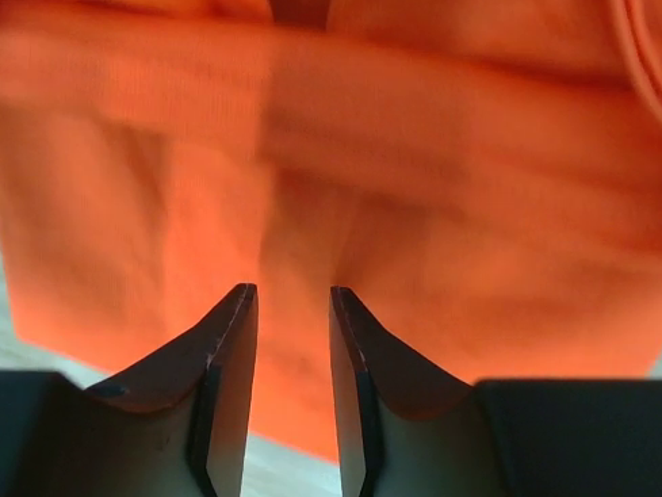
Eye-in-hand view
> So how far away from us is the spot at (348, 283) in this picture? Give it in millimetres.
156 millimetres
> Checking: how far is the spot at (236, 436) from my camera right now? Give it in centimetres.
10.4 centimetres
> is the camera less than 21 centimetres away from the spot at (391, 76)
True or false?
True
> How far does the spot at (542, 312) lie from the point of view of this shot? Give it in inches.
5.6 inches
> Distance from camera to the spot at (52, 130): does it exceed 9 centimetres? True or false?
True
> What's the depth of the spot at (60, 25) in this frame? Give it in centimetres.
11.4 centimetres
